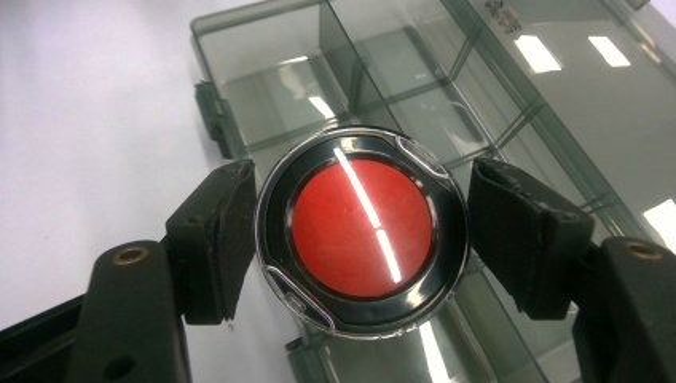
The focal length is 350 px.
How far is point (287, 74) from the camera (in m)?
0.201
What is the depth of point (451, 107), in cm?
19.6
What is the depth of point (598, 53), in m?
0.216
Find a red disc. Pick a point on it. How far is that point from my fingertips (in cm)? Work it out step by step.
Where the fingertips would meet: at (364, 211), depth ≈ 11.2 cm
Red disc: at (362, 219), depth ≈ 9.1 cm
Ahead = object depth - fingertip depth = 9.1 - 11.2 = -2.1 cm
Right of the fingertips ≈ -0.2 cm
Down from the fingertips ≈ 0.1 cm
Total distance = sqrt(ahead^2 + right^2 + down^2) = sqrt((-2.1)^2 + (-0.2)^2 + 0.1^2) = 2.1 cm
